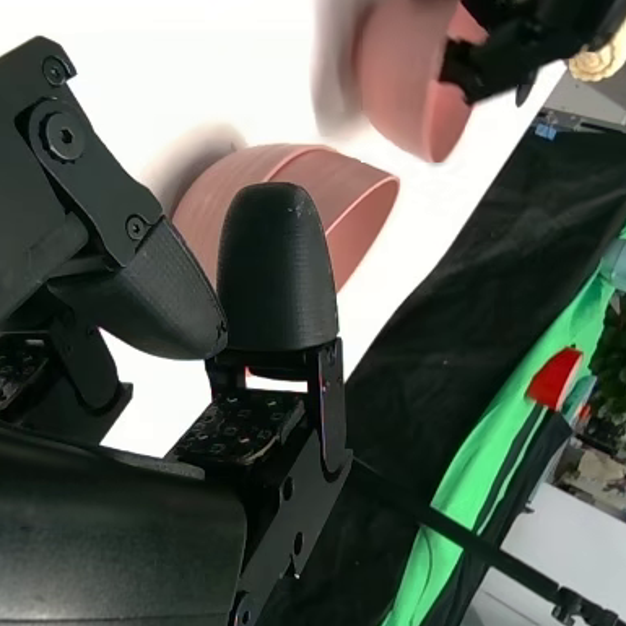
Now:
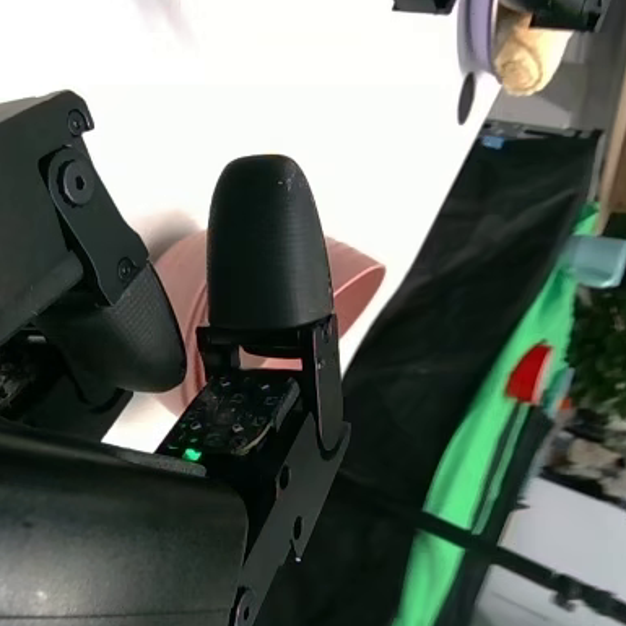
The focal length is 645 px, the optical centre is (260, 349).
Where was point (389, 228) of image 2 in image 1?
[429, 210]
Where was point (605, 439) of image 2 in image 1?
[616, 451]
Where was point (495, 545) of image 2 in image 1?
[497, 548]
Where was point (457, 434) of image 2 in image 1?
[473, 432]
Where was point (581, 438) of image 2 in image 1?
[592, 447]
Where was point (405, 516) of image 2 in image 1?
[410, 509]
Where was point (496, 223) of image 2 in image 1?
[540, 218]
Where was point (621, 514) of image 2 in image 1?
out of view
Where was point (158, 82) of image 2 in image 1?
[200, 15]
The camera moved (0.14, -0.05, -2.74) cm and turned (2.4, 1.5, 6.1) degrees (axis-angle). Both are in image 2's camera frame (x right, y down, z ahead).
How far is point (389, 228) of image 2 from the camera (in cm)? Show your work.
Match in image 1: (429, 210)
Lens distortion: small
With the camera's turn undone = (429, 210) rotated by (-2.4, -1.5, -6.1) degrees = (396, 223)
Disparity in x = 396 - 389 = 7 px, too small to triangulate
Depth by eye ≈ 64.7 cm
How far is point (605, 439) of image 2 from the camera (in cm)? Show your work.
Match in image 1: (616, 451)
Lens distortion: small
With the camera's turn undone = (616, 451) rotated by (-2.4, -1.5, -6.1) degrees = (607, 440)
Disparity in x = 607 - 605 = 2 px, too small to triangulate
Depth by eye ≈ 420.2 cm
